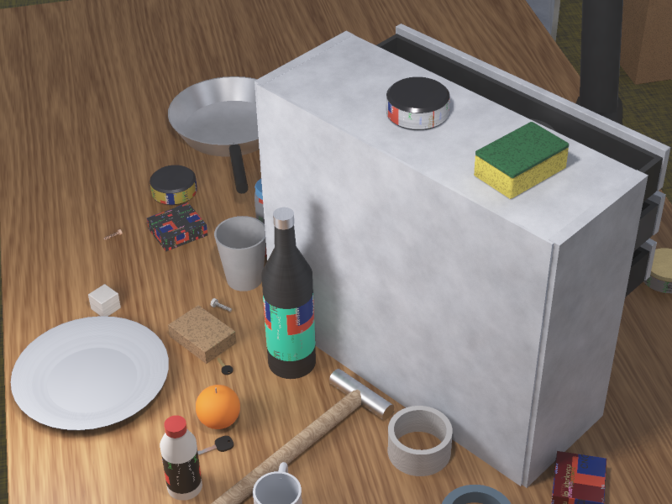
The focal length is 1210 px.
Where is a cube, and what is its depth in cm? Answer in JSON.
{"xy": [104, 301], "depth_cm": 198.6}
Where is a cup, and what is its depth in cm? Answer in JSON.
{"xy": [242, 251], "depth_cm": 197.6}
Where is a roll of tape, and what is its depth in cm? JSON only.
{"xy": [416, 457], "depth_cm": 171.7}
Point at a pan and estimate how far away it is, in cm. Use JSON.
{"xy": [219, 120], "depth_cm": 243.1}
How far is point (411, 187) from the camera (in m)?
1.571
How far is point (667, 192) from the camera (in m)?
3.225
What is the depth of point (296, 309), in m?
1.800
